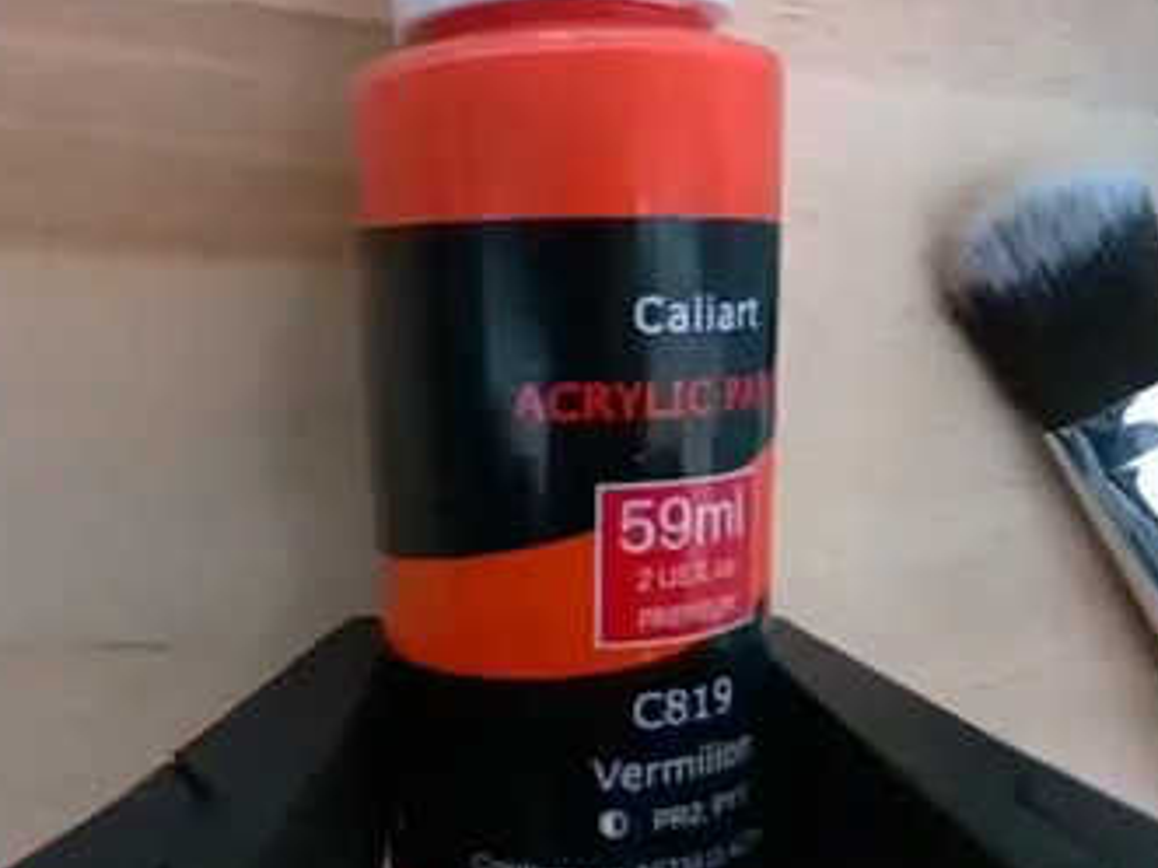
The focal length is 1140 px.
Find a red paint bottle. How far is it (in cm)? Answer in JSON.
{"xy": [558, 348], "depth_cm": 7.7}
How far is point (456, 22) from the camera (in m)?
0.08
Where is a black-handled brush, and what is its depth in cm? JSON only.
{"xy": [1156, 488], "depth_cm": 12.4}
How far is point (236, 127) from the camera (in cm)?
9.6
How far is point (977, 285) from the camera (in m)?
0.12
